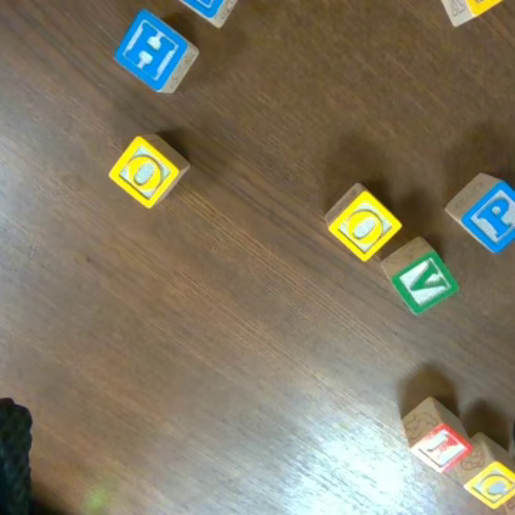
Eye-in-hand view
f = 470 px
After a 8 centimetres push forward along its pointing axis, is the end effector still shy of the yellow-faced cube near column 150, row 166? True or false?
True.
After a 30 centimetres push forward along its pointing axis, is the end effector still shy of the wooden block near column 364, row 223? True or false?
False.
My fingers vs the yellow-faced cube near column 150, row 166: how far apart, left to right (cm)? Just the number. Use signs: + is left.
+6.0
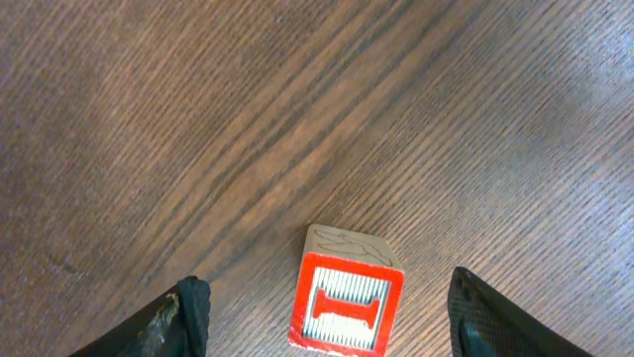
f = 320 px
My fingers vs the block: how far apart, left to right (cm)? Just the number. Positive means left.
-1.1
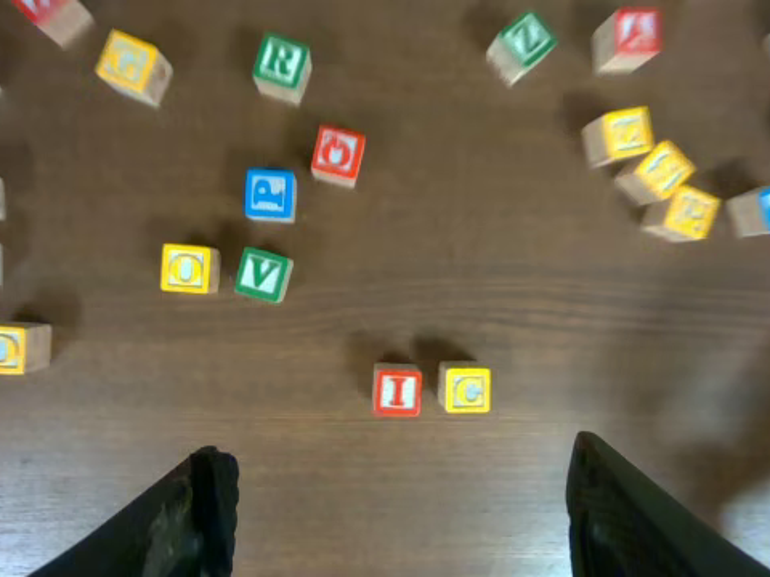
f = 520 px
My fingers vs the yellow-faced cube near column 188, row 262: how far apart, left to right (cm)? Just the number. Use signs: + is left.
+12.7
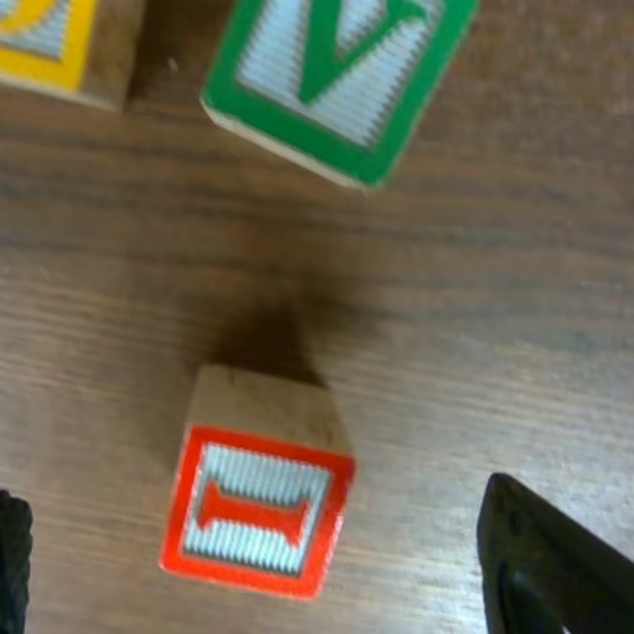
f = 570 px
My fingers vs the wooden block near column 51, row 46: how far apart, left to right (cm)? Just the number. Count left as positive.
+2.5
